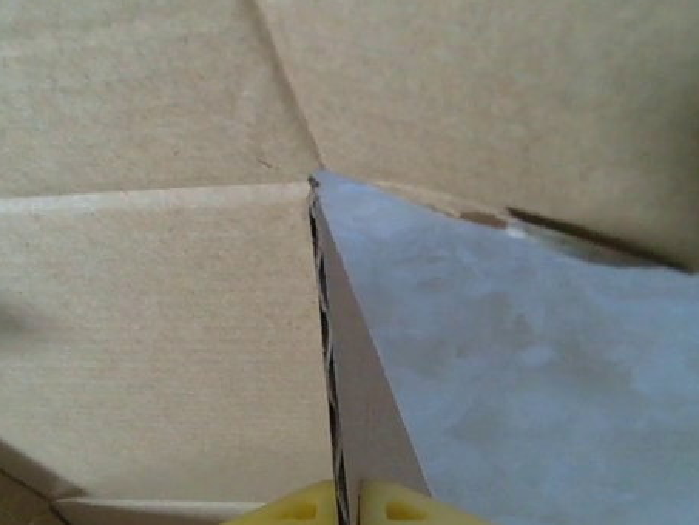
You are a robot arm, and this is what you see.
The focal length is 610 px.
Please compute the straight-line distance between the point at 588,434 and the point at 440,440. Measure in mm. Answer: It's about 62 mm.
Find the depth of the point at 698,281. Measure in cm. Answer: Depth: 30.0 cm.
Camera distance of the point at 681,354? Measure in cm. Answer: Close to 27.2 cm.
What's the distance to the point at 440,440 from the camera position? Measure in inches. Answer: About 10.4 in.
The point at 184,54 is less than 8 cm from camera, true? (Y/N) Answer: Y.
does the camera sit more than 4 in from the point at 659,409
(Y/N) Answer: Y.
